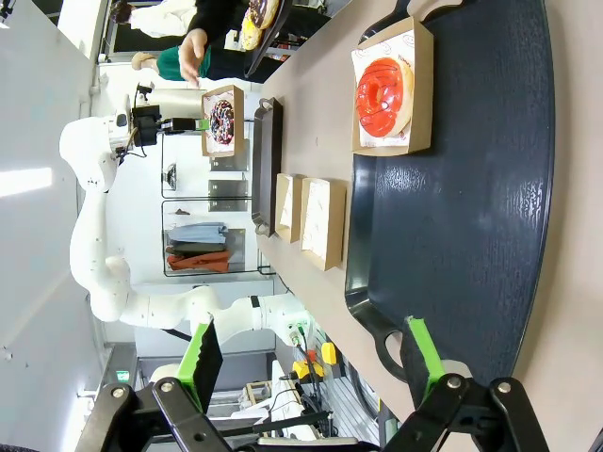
Let me know how far beyond pixel (427, 430) pixel (36, 282) sits along the viewing direction. Answer in mm.
2426 millimetres
Let me know how far beyond pixel (165, 321) pixel (273, 342) sits along the viewing direction. Answer in mm.
3722 millimetres
Let me know how far beyond pixel (349, 205) pixel (226, 318) sits along the viewing direction. Answer in mm.
533 millimetres
How far is pixel (273, 342) away from pixel (36, 282)? Answer in mm.
3241 millimetres
How far does pixel (16, 173) lie from the point of view of this shot? Answer in mm.
2171 millimetres
From pixel (16, 173), how far is pixel (165, 321)? Answer in mm.
2471 millimetres
What's the as-the-crow-flies distance from pixel (427, 430) to pixel (226, 318)? Answer in mm.
1048 millimetres
